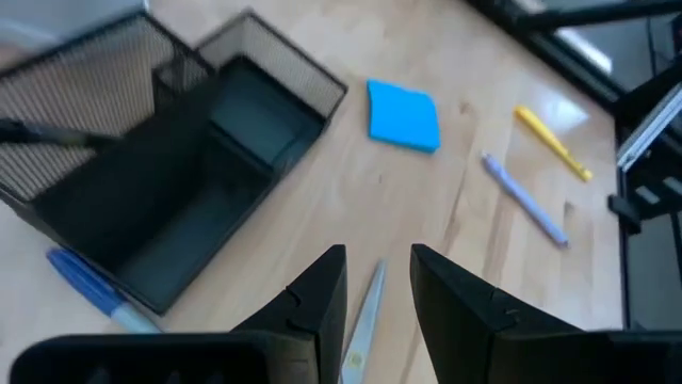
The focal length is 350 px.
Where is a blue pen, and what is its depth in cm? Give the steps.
Location: (95, 288)
Endpoints: (93, 304), (109, 285)
Size in pixels = √((109 − 93)² + (304 − 285)²) = 25 px
Real size ≈ 1.3 cm
Depth = focal length × real size / size in pixels = 350 × 1.3 / 25 = 18.2 cm
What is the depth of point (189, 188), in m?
0.24
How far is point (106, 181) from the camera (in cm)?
20.5
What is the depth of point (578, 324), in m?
0.34
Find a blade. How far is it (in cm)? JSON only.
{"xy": [363, 318], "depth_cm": 25.3}
